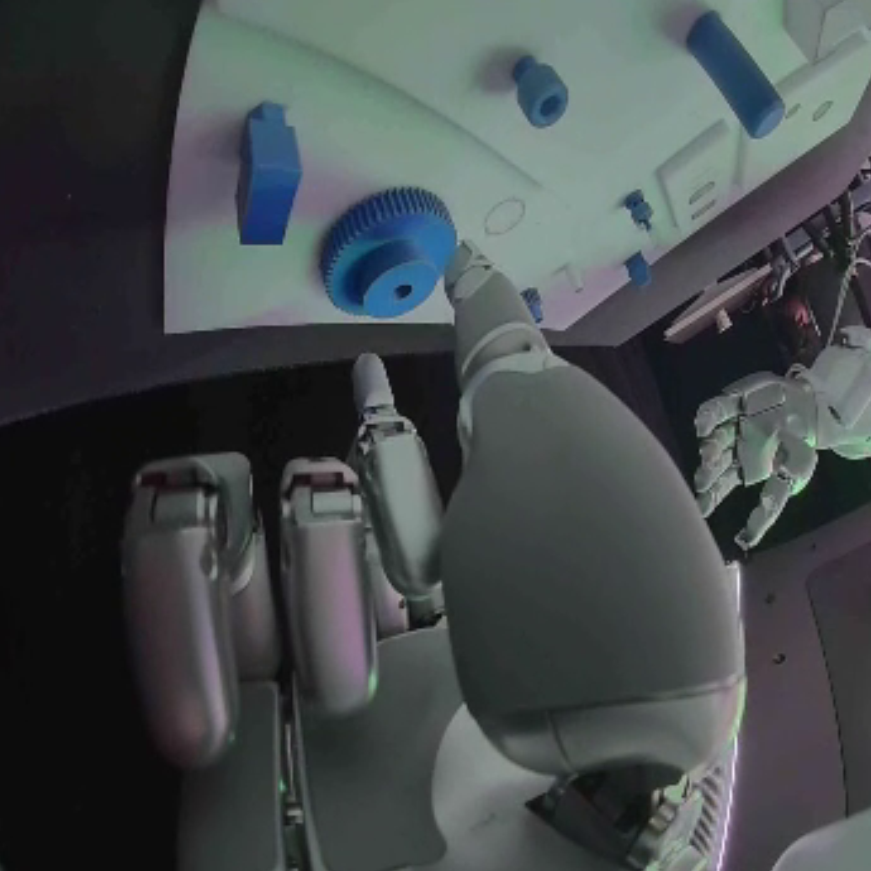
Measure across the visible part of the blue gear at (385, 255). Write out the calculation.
Physical size ≈ 5.6 cm
Endpoints: (335, 305), (441, 200)
Size in the image = sqrt((441 - 335)^2 + (305 - 200)^2) = 149 px
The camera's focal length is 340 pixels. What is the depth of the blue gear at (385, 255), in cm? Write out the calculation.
Distance = focal length * physical size / size in the image = 340 * 5.6 / 149 = 12.8 cm
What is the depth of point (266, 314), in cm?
14.3
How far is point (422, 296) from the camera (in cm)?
15.1
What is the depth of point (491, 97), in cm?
8.5
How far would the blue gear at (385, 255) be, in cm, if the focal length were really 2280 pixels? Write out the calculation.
Distance = focal length * physical size / size in the image = 2280 * 5.6 / 149 = 85.7 cm
